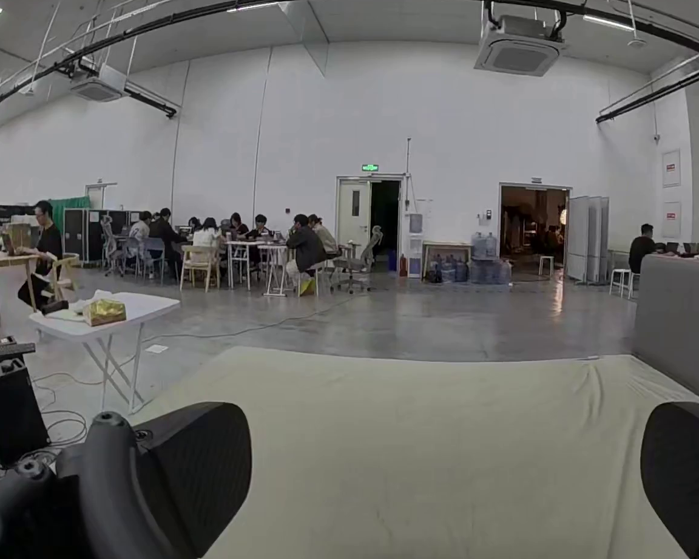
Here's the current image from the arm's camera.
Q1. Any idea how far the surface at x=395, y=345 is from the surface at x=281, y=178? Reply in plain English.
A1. ~5.41 metres

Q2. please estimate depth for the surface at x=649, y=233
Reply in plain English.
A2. That's 4.08 metres.

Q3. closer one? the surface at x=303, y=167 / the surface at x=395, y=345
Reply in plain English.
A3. Pretty sure it's the surface at x=395, y=345.

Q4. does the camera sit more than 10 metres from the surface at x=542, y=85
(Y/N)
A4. N.

